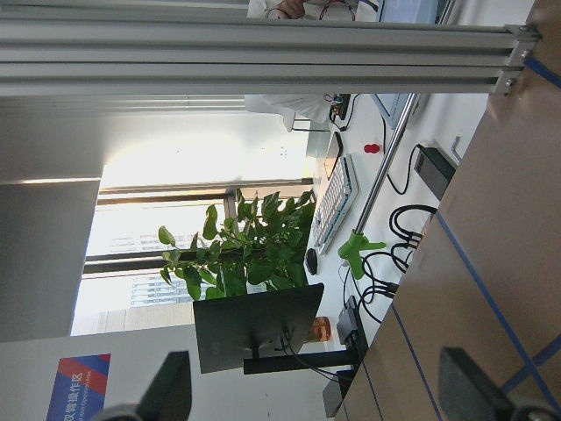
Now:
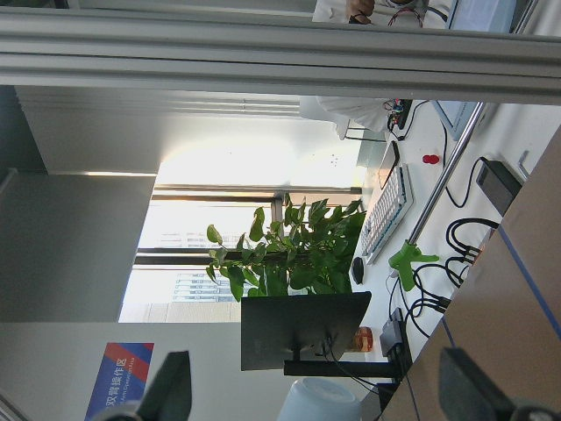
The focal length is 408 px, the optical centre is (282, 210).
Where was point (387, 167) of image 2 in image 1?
[332, 158]
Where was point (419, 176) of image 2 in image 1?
[362, 165]
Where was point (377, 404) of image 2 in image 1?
[338, 393]
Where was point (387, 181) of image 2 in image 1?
[333, 171]
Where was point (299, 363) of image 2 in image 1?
[258, 361]
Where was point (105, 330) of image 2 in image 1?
[56, 345]
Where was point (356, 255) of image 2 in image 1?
[309, 247]
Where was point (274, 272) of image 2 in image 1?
[231, 269]
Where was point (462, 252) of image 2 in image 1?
[405, 238]
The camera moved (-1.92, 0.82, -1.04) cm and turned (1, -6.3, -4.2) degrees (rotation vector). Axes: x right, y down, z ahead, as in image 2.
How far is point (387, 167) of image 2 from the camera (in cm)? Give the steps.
Match in image 1: (332, 158)
Lens distortion: small
Corrected for the turn = (332, 158) rotated by (-1, 6.3, 4.2) degrees = (382, 170)
Disparity in x = 382 - 387 = -5 px, too small to triangulate
Depth: about 125.9 cm
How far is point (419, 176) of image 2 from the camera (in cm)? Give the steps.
Match in image 1: (362, 165)
Lens distortion: small
Corrected for the turn = (362, 165) rotated by (-1, 6.3, 4.2) degrees = (413, 179)
Disparity in x = 413 - 419 = -6 px, too small to triangulate
Depth: about 103.6 cm
